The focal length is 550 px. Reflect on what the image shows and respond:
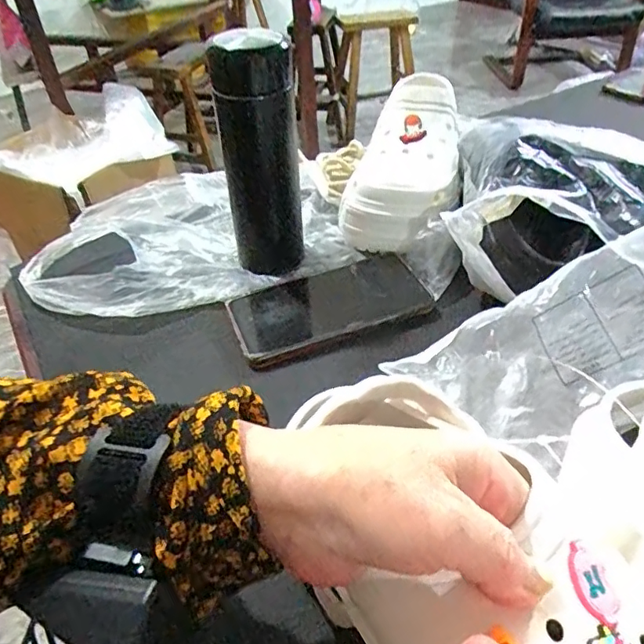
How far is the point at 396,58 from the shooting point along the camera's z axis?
2.531 meters

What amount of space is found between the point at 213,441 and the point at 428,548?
8.3 centimetres

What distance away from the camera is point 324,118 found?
7.943 ft

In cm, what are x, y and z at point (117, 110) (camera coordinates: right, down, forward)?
(-60.3, -62.4, 162.7)

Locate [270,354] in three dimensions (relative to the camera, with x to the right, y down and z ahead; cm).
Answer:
(-4.0, 2.6, 43.4)

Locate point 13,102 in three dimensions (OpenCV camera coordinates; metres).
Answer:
(-1.312, -0.936, 2.352)

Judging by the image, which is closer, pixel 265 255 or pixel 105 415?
pixel 105 415

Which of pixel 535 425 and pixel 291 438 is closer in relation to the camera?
pixel 291 438

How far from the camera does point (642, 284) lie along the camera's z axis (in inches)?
14.63

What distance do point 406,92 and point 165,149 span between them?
129.3 cm

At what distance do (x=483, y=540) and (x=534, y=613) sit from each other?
0.144ft

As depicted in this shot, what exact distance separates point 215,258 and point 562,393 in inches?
13.01

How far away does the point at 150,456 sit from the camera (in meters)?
0.214

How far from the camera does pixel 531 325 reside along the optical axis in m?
0.382

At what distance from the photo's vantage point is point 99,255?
0.535 metres

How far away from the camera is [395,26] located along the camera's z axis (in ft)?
7.542

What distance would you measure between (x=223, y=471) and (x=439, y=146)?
409 millimetres

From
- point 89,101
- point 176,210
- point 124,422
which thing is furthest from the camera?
point 89,101

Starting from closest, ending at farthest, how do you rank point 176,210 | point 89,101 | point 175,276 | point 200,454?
point 200,454
point 175,276
point 176,210
point 89,101

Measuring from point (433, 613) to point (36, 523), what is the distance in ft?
0.519

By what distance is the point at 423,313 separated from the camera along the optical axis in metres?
0.468

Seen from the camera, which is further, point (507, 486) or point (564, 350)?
point (564, 350)

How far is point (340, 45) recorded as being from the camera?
2.399 metres
